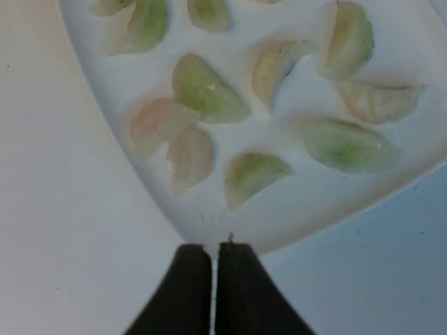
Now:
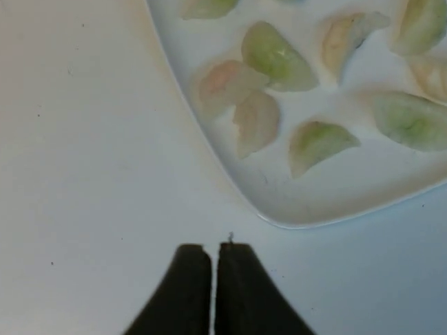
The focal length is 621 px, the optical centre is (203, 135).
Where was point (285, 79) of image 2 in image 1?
[217, 112]
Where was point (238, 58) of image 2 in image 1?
[168, 94]
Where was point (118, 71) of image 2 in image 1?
[46, 113]
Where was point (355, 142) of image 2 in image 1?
[289, 172]
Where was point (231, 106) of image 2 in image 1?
[164, 144]
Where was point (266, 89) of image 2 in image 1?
[198, 123]
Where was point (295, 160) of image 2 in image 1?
[231, 193]
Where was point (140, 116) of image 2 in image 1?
[71, 159]
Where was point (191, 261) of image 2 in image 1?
on the gripper
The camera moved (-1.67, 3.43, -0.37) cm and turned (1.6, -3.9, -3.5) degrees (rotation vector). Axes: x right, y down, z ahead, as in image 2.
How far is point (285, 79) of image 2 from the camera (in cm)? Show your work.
In image 1: (217, 112)
Lens distortion: small
With the camera's turn undone = (217, 112) rotated by (-1.6, 3.9, 3.5) degrees = (260, 131)
Disparity in y = 131 - 79 = 52 px
Pixels from centre = 131 - 135 = -4 px
Depth = (focal length * move down - pixels from centre * move ahead) / disparity = (621 * 3.43 - (-4) * (-0.37)) / 52 = (2130.03 - 1.48) / 52 = 2128.55 / 52 = 40.9 cm
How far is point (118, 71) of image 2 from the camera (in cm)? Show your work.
In image 1: (46, 113)
Lens distortion: small
With the camera's turn undone = (46, 113) rotated by (-1.6, 3.9, 3.5) degrees = (91, 122)
Disparity in y = 122 - 71 = 51 px
Pixels from centre = 122 - 135 = -13 px
Depth = (focal length * move down - pixels from centre * move ahead) / disparity = (621 * 3.43 - (-13) * (-0.37)) / 51 = (2130.03 - 4.81) / 51 = 2125.22 / 51 = 41.7 cm
